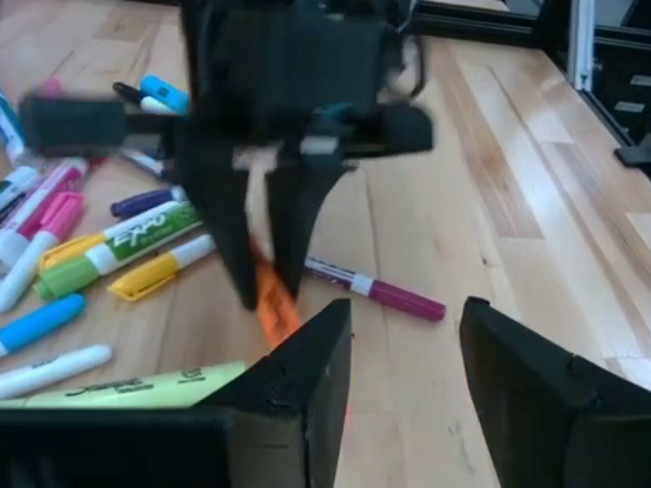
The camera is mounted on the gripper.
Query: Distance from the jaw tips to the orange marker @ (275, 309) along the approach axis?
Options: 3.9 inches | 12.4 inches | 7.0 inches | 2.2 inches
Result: 3.9 inches
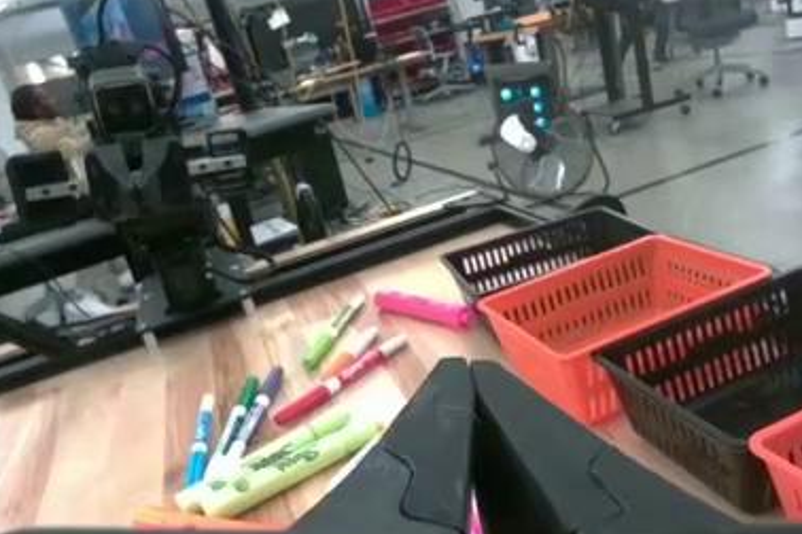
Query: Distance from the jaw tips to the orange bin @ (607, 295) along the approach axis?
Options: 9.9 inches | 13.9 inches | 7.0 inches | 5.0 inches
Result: 13.9 inches
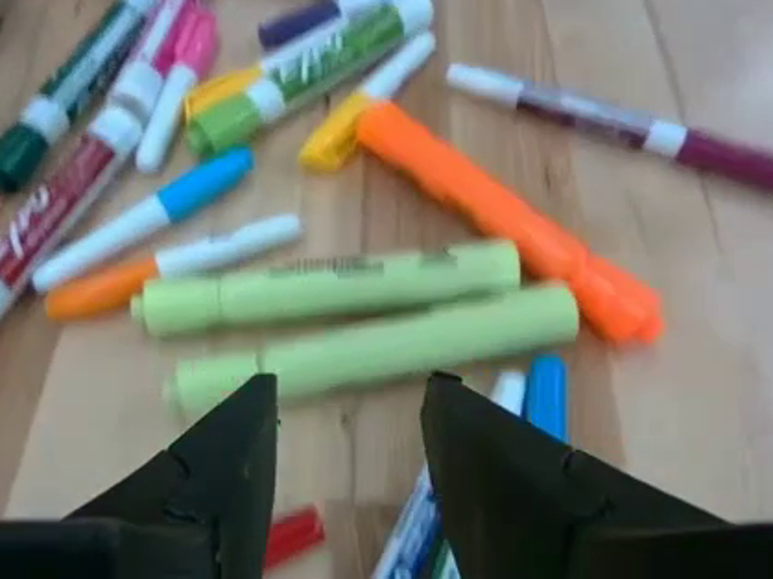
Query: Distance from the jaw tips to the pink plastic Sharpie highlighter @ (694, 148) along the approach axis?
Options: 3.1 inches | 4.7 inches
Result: 4.7 inches
